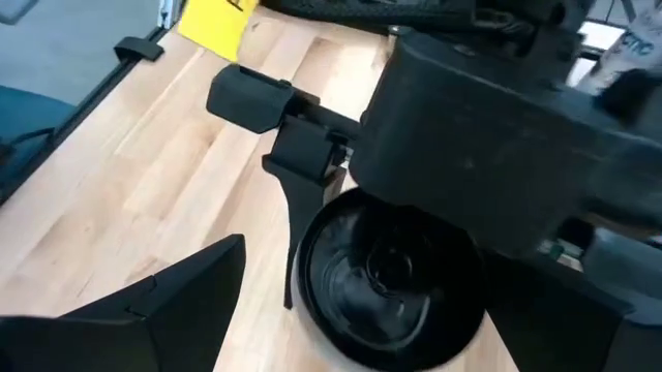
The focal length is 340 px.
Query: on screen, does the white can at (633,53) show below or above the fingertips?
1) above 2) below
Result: 1) above
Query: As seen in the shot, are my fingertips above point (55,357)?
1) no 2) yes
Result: 2) yes
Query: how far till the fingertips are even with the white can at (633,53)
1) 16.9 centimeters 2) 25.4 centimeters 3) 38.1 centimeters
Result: 2) 25.4 centimeters
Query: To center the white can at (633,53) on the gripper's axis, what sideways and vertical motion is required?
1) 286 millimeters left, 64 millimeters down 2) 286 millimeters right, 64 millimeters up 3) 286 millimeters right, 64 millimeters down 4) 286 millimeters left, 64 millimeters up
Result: 2) 286 millimeters right, 64 millimeters up
